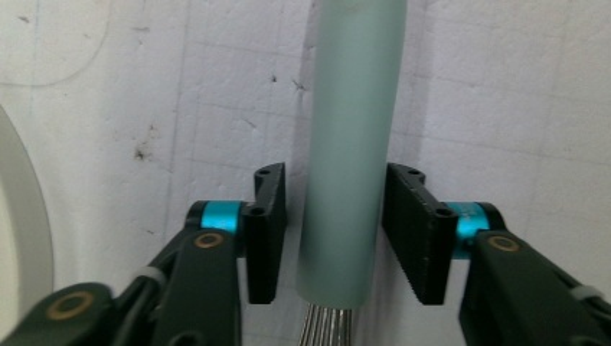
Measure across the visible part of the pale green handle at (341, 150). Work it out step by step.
Actual span ≈ 2.0 cm
Edge pixels: (309, 148), (385, 155)
Apparent span = √((385 - 309)² + (155 - 148)²) = 76 px
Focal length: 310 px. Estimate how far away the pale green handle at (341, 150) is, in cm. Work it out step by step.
Depth = focal length × actual span / apparent span = 310 × 2.0 / 76 = 8.2 cm
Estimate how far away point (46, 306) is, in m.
0.050
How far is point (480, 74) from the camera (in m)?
0.106
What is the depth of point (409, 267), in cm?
7.6
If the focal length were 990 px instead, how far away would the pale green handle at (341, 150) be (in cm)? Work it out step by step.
Depth = focal length × actual span / apparent span = 990 × 2.0 / 76 = 26.1 cm
